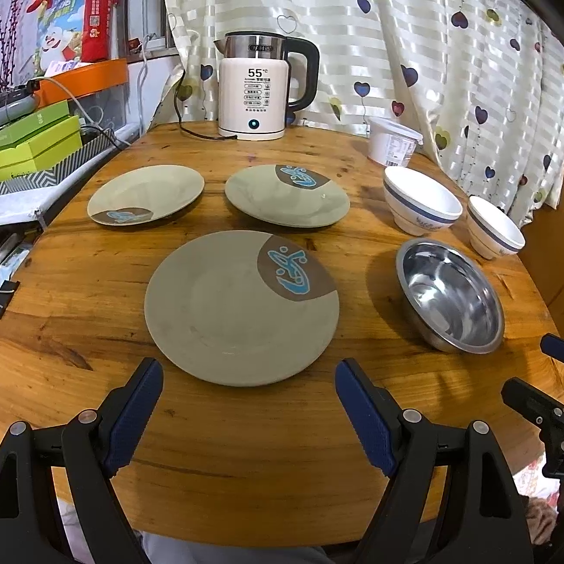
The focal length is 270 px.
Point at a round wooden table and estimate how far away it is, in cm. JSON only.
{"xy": [84, 304], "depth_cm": 20.7}
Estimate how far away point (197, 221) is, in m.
0.28
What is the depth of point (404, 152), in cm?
39.5
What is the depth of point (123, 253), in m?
0.25
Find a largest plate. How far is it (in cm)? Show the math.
Position in the image: (242, 308)
Edge pixels: (144, 308), (339, 308)
Apparent span = 339 - 144 = 195 px
Actual span ≈ 14.8 cm
Distance from the camera = focal length * actual span / apparent span = 270 * 14.8 / 195 = 20.5 cm
